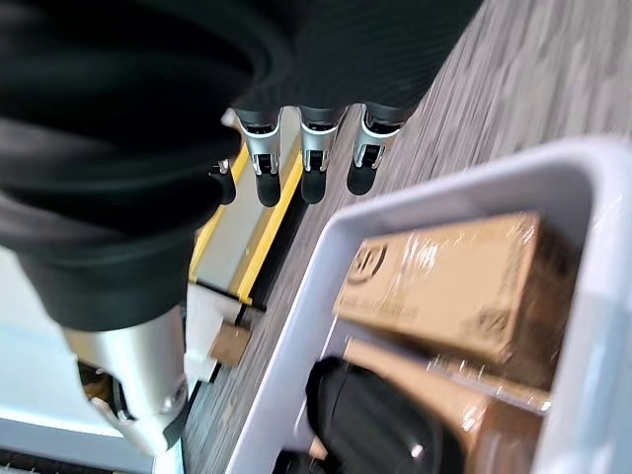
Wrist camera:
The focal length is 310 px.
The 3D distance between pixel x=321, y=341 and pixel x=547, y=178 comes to 31.9 centimeters.
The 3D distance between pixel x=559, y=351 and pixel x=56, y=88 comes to 32.7 centimeters.
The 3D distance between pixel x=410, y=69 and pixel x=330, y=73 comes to 2.0 centimeters.
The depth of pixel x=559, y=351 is 24.5 centimeters.
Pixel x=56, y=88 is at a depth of 4.1 centimeters.
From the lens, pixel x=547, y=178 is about 22.1 centimeters away.
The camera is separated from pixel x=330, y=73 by 7.4 centimeters.
